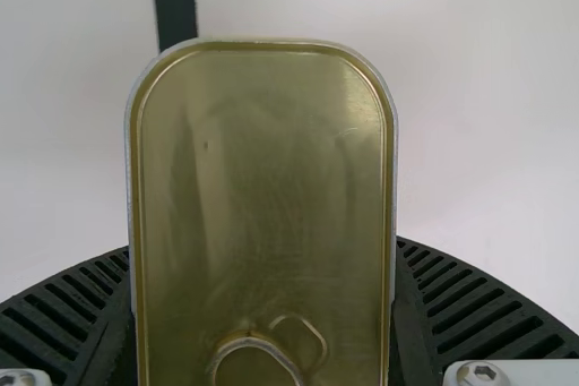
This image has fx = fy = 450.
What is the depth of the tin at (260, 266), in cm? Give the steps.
Physical size ≈ 5.2 cm
Edge pixels: (130, 266), (394, 266)
Apparent size = 394 − 130 = 264 px
Depth = focal length × physical size ÷ apparent size = 450 × 5.2 ÷ 264 = 8.9 cm
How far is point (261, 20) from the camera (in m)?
0.216
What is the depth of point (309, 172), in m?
0.088
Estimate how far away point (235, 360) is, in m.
0.089
